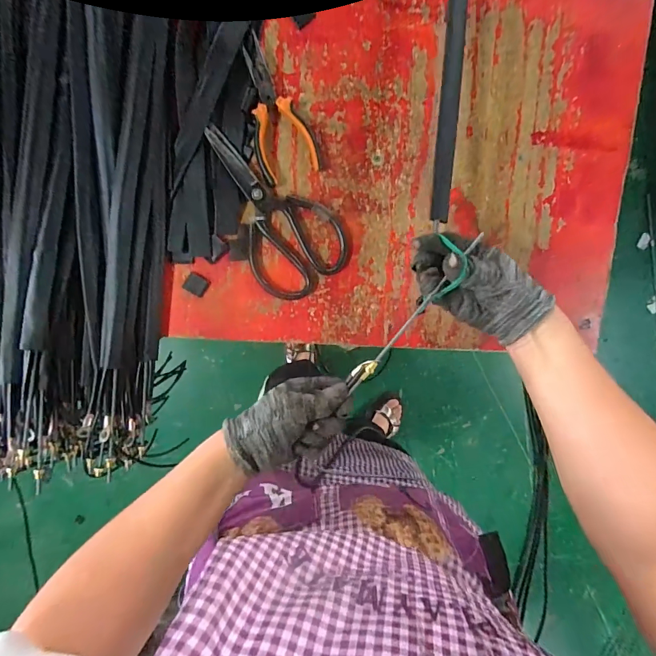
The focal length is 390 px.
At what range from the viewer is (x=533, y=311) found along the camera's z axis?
0.34m

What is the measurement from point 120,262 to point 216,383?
895 millimetres

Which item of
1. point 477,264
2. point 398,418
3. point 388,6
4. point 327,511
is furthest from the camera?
point 398,418

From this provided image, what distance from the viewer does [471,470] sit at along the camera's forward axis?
1.34 m

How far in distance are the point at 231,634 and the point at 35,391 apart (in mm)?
365

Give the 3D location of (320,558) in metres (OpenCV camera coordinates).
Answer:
(-0.005, 0.171, 0.287)

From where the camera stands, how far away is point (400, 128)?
18.36 inches

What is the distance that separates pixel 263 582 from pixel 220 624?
4.3 cm

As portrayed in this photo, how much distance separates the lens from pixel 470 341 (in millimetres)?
515

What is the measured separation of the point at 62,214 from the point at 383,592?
474mm

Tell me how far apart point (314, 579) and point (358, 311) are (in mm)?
300

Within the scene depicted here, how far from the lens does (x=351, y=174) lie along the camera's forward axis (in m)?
0.47

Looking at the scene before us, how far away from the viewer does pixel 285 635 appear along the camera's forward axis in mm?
218

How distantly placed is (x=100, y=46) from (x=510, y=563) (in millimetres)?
1691

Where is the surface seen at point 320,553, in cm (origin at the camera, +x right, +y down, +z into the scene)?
(-0.6, 17.0, 29.1)

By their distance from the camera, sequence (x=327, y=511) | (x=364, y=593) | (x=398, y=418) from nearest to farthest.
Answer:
(x=364, y=593) → (x=327, y=511) → (x=398, y=418)

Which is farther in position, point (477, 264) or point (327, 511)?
point (327, 511)

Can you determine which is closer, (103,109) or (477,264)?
(477,264)

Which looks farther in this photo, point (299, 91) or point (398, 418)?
point (398, 418)

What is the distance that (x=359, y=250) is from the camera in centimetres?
48.2

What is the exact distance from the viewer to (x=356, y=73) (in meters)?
0.46

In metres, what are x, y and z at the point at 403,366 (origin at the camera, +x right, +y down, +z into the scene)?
(0.254, 0.129, 1.297)

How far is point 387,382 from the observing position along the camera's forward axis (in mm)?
1296
